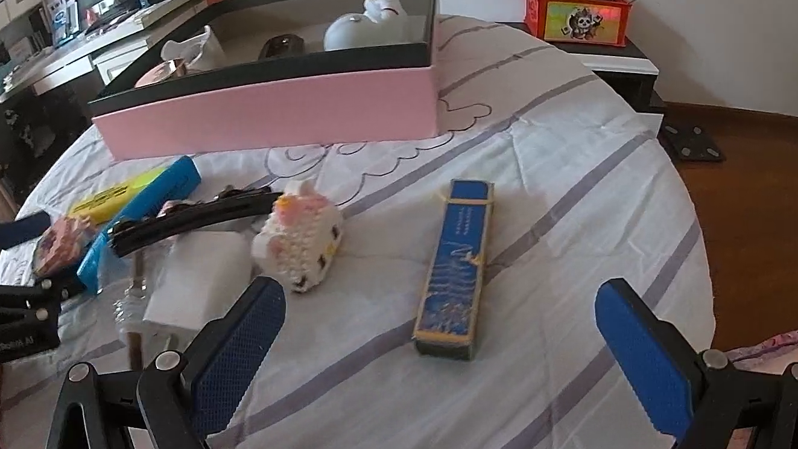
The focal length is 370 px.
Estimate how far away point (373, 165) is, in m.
0.198
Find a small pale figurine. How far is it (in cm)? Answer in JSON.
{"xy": [295, 246], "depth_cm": 13.3}
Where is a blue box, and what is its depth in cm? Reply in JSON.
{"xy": [446, 322], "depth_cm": 11.6}
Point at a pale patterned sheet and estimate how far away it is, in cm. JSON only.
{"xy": [355, 439], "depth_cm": 9.5}
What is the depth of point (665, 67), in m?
1.312
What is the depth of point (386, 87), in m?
0.194
